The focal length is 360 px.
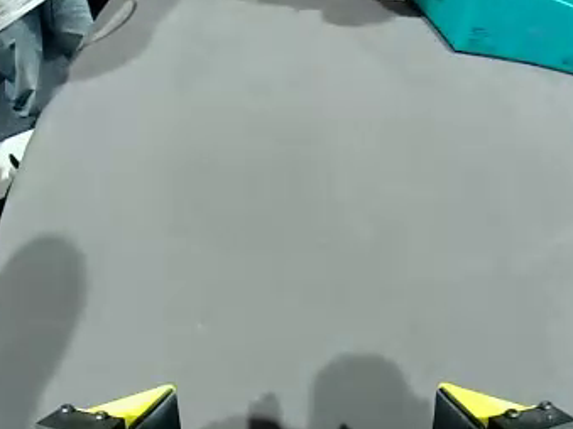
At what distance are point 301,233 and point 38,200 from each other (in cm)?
30.0

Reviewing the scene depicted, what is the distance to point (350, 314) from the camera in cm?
26.1

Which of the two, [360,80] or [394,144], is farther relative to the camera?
[360,80]

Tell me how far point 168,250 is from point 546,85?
59.4 centimetres

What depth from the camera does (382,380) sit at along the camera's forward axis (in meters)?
0.232

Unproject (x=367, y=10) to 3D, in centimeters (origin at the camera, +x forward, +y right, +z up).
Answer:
(53.7, 13.1, 35.6)

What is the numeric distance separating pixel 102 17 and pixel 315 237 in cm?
66.3

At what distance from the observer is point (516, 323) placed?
24.9 cm

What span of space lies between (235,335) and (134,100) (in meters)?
0.326

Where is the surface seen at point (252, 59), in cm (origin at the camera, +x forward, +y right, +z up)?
(44.6, -4.6, 20.7)

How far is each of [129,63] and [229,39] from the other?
0.151 meters

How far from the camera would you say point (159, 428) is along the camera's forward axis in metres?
0.090

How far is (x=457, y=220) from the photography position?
30.5cm

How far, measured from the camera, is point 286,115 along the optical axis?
1.252 feet

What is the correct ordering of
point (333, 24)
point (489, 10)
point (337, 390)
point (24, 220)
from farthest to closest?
point (333, 24) > point (489, 10) > point (24, 220) > point (337, 390)

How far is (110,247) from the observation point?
301 millimetres

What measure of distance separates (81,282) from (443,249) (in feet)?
1.059

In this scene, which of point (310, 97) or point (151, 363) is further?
point (310, 97)

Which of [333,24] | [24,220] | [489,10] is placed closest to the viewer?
[24,220]

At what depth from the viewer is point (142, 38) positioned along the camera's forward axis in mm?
510

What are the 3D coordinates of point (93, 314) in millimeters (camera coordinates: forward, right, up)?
(266, -166, -80)

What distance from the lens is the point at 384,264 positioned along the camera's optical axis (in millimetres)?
283

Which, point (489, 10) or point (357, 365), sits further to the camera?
point (489, 10)
